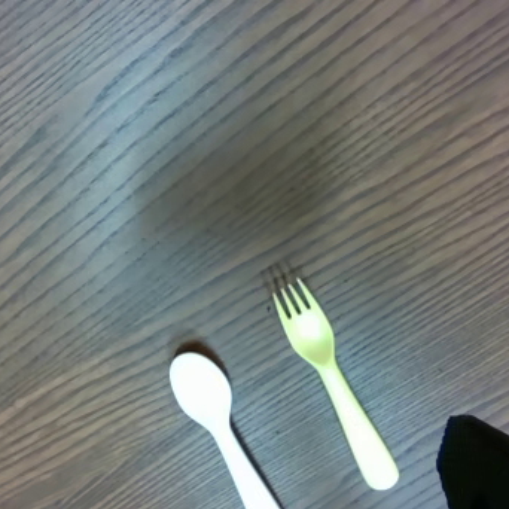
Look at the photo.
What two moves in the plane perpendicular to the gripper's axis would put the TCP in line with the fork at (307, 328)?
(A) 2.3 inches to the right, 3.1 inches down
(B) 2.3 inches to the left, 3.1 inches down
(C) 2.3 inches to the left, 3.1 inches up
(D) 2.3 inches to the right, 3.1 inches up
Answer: (A)
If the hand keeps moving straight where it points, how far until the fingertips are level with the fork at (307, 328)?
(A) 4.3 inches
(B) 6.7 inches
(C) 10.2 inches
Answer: (B)
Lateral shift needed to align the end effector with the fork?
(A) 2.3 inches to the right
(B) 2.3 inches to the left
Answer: (A)
